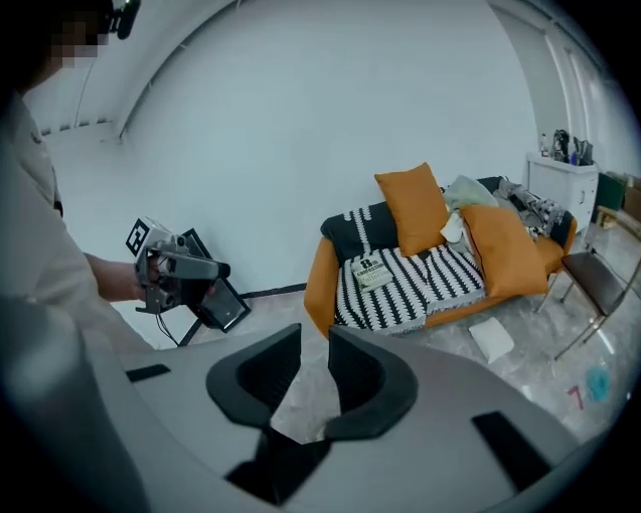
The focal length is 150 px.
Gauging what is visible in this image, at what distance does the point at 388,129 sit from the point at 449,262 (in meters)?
0.869

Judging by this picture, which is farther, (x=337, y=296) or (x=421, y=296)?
(x=337, y=296)

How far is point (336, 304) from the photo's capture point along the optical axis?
76.5 cm

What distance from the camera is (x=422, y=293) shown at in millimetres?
609

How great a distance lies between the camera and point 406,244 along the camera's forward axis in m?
0.819

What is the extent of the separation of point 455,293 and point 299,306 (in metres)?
1.344

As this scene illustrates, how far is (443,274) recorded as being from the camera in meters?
0.628

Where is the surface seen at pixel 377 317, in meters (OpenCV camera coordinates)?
(0.258, 0.274, 0.634)

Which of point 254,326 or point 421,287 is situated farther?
point 254,326

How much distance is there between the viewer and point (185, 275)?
185 millimetres

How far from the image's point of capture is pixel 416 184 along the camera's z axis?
74.2cm

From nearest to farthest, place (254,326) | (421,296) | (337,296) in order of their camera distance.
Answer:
(421,296)
(337,296)
(254,326)

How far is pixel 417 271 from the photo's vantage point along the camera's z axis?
70.9 centimetres

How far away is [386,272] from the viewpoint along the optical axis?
746 millimetres

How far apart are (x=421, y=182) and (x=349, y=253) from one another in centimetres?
65.1

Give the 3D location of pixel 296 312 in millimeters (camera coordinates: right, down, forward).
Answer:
(-245, 569, 1486)

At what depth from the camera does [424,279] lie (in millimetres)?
655

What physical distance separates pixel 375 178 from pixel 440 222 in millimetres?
463

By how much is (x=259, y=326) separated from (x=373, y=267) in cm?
132.8

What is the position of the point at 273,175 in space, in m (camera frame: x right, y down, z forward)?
(-0.362, -0.620, 1.052)

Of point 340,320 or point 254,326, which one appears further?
point 254,326

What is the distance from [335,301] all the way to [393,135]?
106.9 cm

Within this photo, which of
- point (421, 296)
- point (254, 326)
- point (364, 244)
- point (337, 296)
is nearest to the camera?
point (421, 296)
